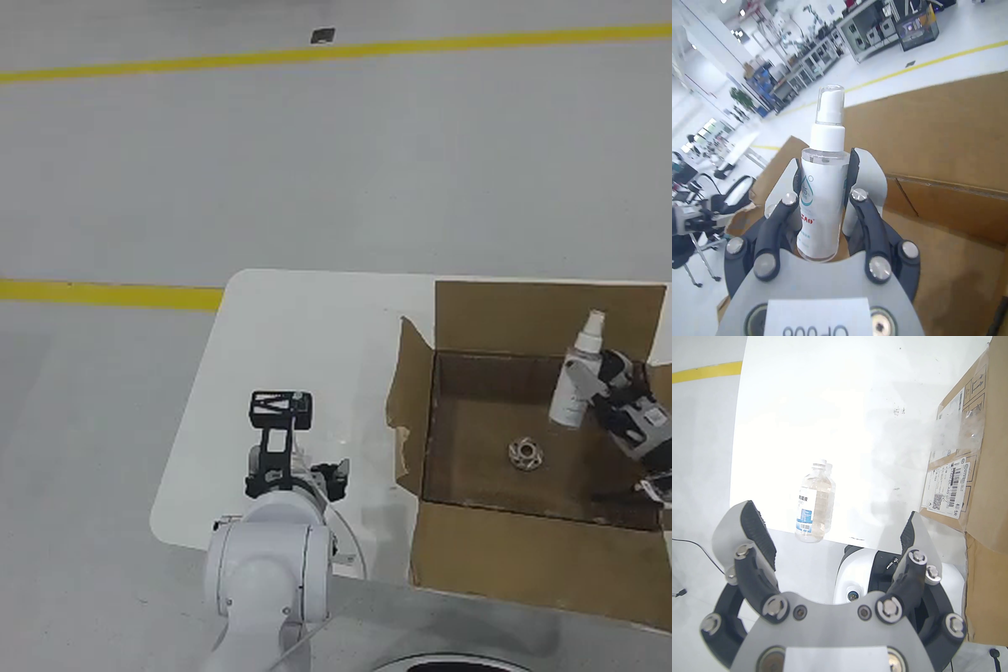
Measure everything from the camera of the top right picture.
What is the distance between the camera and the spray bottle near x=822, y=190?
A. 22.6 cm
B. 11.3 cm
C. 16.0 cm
B. 11.3 cm
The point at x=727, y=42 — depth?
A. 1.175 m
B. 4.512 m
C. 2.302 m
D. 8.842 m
B. 4.512 m
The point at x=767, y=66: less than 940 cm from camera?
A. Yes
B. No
A. Yes
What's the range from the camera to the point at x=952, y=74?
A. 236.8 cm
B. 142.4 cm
B. 142.4 cm
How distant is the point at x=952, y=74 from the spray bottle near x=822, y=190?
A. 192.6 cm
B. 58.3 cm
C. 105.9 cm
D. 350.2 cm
A. 192.6 cm
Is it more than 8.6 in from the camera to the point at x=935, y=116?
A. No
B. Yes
A. No
